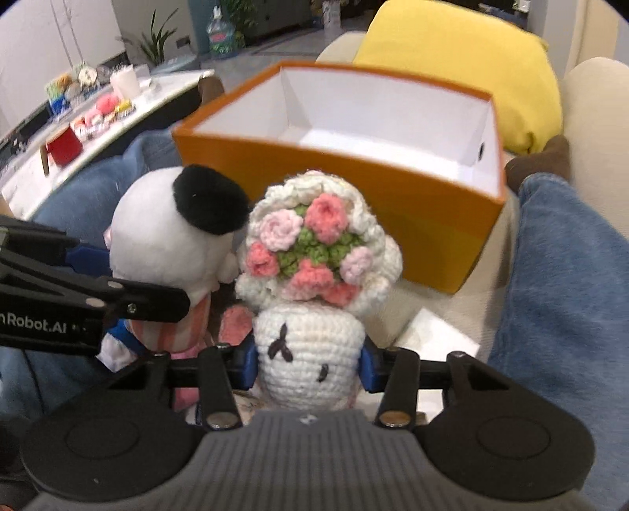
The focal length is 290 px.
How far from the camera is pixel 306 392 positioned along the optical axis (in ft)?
0.33

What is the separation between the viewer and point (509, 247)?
27.1 cm

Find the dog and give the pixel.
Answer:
(168, 235)

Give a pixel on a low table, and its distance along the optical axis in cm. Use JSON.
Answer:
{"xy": [164, 98], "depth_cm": 68.9}

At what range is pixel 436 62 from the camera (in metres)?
0.38

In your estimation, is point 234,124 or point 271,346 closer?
point 271,346

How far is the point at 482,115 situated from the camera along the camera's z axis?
0.29 m

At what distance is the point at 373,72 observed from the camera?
1.034 ft

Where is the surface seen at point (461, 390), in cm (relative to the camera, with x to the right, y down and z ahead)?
(3.9, 3.3, 6.5)

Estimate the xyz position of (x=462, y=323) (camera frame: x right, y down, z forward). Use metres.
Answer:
(0.131, 0.051, 0.230)

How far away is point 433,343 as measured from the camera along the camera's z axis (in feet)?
0.66

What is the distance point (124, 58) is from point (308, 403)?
279.9cm

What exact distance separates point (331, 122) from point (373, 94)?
0.257ft

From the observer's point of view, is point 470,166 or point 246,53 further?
point 246,53

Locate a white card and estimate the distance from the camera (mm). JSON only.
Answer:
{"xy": [441, 337], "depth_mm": 202}

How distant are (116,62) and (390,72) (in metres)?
2.56

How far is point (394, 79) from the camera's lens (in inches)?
12.31

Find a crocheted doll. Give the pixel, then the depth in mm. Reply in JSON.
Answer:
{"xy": [309, 354], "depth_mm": 99}

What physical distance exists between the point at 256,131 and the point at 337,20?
3864 millimetres

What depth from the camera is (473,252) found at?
0.641 ft
